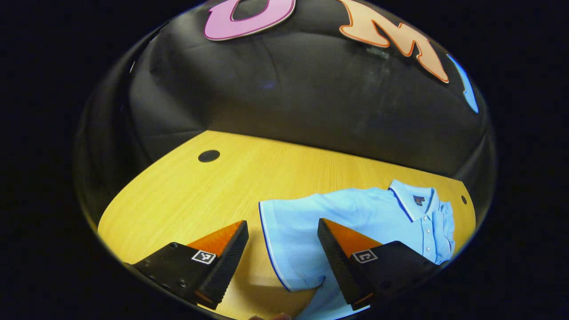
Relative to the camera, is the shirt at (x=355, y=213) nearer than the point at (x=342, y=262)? no
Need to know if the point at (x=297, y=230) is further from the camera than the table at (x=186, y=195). no
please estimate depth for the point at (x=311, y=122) around 0.308 meters
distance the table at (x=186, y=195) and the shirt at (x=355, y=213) around 0.263 meters
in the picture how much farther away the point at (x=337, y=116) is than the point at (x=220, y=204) around 0.105 meters
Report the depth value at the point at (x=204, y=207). around 0.168 meters
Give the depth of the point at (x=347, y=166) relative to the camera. around 0.278 meters
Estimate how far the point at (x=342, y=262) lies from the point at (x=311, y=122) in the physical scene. around 0.301 meters
